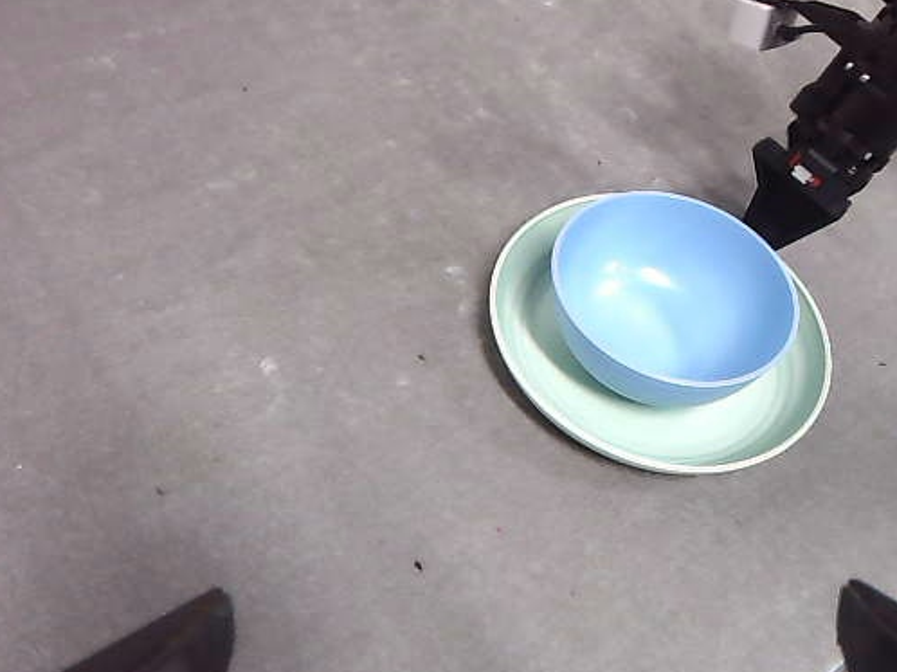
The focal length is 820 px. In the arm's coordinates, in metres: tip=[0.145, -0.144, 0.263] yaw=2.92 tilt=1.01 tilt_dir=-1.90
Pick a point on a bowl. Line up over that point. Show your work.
Bowl: at (674, 296)
Where the gripper would land: below the image
Offset right in the image ≈ 0.119 m
Offset up in the image ≈ 0.301 m
Image right, in the arm's axes = (cos(yaw), sin(yaw)) = (cos(2.92), sin(2.92)) = (-0.976, 0.220)
Image up, in the arm's axes = (-sin(yaw), cos(yaw)) = (-0.220, -0.976)
Move = offset right × image right + offset up × image up = 0.119 × (-0.976, 0.220) + 0.301 × (-0.220, -0.976) = (-0.182, -0.268) m
Goal = tip + move = (0.145, -0.144) + (-0.182, -0.268) = (-0.037, -0.412) m
Distance to move = √((-0.182)² + (-0.268)²) = 0.324 m
Lined up before moving (within 0.02 m)? 0.324 ≥ 0.02, so no
